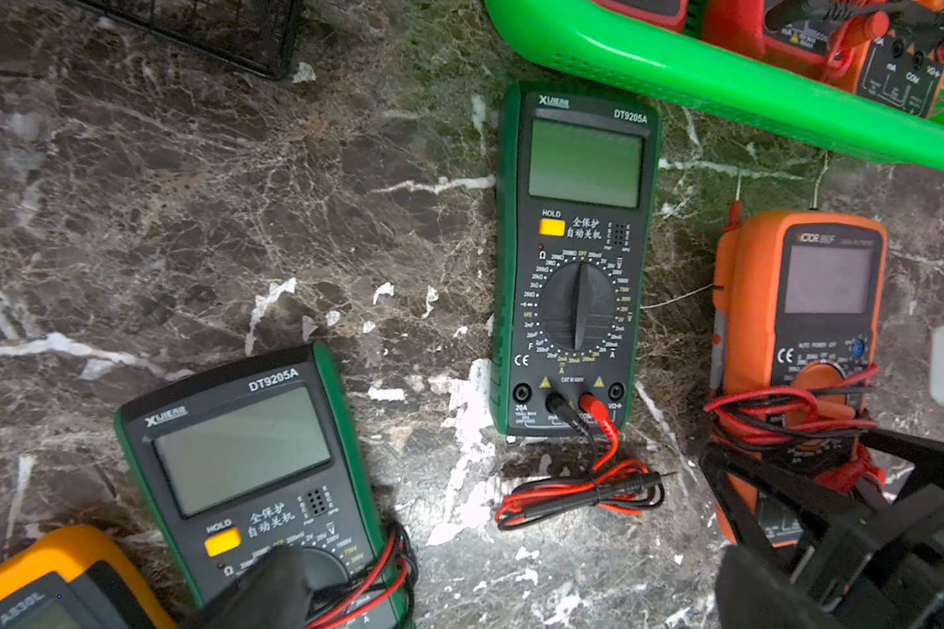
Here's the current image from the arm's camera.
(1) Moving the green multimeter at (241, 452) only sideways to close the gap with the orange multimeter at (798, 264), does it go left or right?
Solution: right
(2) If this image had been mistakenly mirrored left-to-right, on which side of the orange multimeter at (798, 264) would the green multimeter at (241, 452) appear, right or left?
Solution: right
